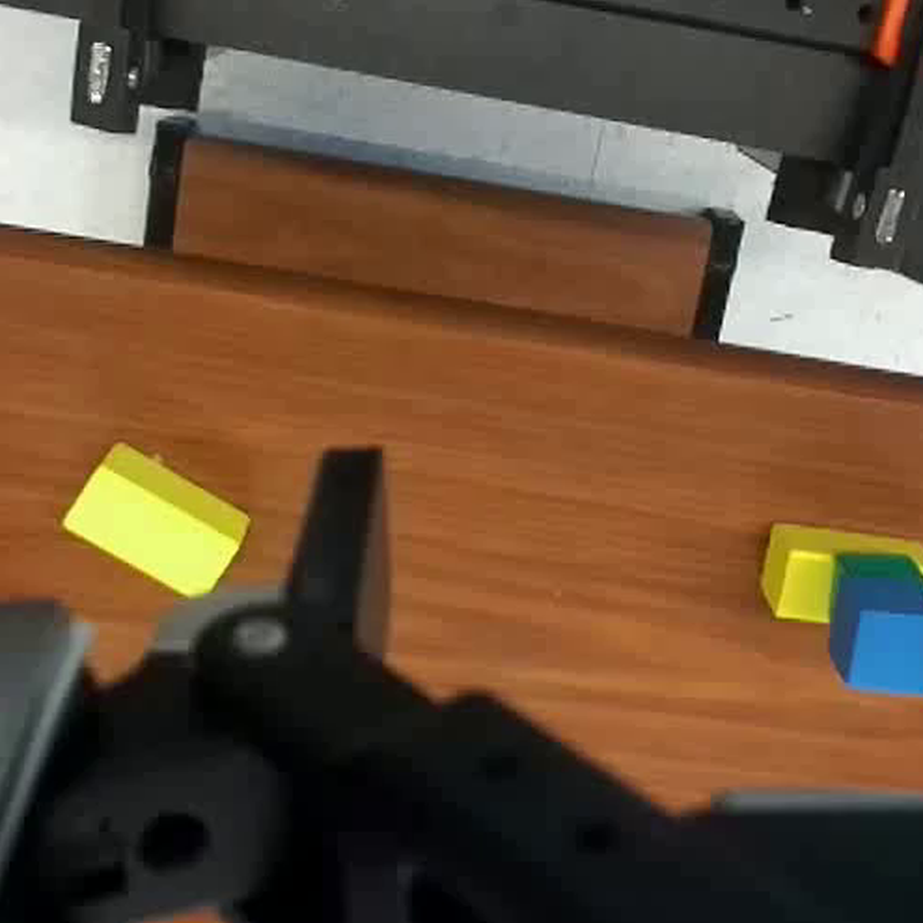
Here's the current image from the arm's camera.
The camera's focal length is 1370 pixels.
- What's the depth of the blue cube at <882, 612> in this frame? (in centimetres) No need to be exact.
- approximately 46 centimetres
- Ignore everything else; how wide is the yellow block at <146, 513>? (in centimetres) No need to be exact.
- approximately 4 centimetres
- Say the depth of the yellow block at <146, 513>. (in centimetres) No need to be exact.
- approximately 49 centimetres
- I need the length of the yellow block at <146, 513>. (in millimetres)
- approximately 58 millimetres
